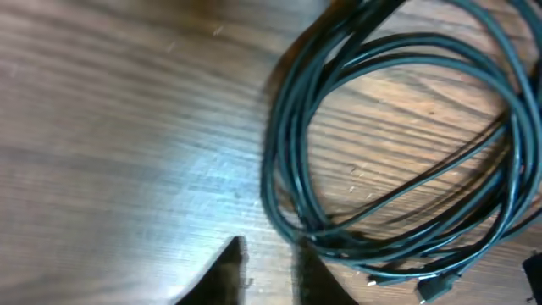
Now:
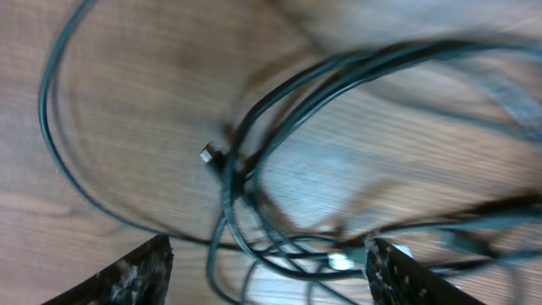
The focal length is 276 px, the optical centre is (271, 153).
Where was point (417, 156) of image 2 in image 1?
[163, 162]
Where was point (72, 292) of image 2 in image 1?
on the gripper
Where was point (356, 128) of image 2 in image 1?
[88, 137]
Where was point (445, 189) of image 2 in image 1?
[205, 193]
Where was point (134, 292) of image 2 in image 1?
on the gripper
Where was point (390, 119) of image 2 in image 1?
[120, 127]
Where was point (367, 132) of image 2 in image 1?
[101, 141]
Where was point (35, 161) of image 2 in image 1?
out of view
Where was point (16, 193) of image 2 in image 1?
out of view
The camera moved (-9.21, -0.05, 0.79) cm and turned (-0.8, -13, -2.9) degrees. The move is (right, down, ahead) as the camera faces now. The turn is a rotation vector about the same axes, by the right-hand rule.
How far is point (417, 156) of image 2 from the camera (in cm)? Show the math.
Match in image 1: (163, 162)
Lens distortion: small
With the camera's turn undone = (163, 162) rotated by (0.8, 13, 2.9) degrees = (230, 154)
Disparity in x = 230 − 417 = -187 px
Pixels from centre = 230 − 271 = -41 px
Depth = (focal length × move right − pixels from centre × move ahead) ÷ disparity = (276 × (-9.21) − (-41) × 0.79) ÷ (-187) = (-2541.96 − (-32.39)) ÷ (-187) = -2509.57 ÷ (-187) = 13.4 cm
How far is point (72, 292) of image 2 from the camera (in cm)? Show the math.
Match in image 1: it moves with the camera, so can't triangulate
Depth ≈ 5.7 cm
